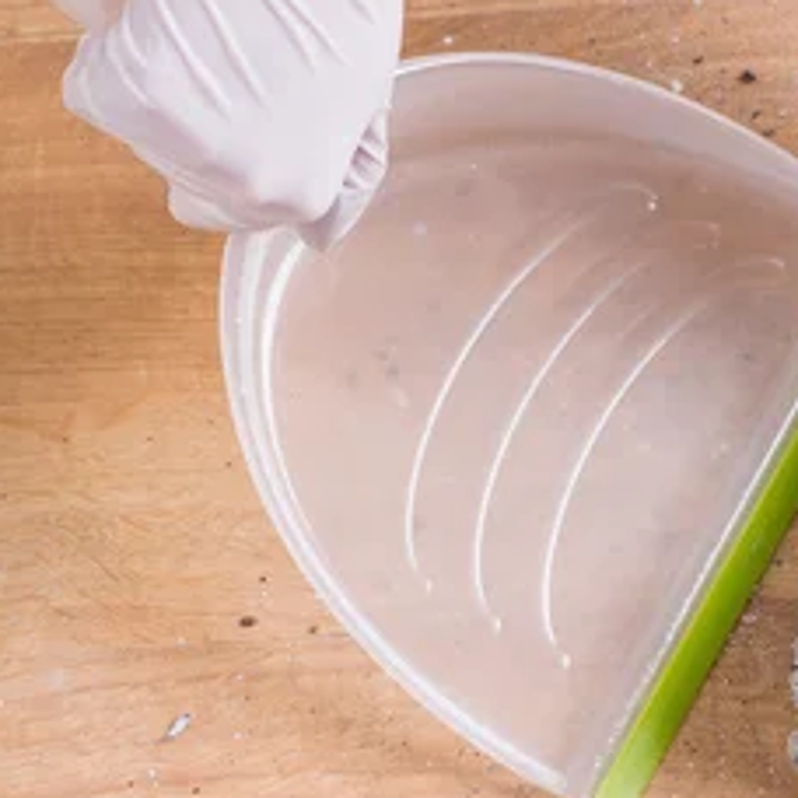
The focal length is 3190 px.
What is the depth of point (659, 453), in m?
1.105
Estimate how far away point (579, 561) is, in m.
1.094
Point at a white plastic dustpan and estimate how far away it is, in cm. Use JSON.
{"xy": [554, 400], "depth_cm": 111.3}
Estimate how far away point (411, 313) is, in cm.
112.2
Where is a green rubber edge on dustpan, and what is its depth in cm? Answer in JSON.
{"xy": [761, 533], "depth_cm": 108.2}
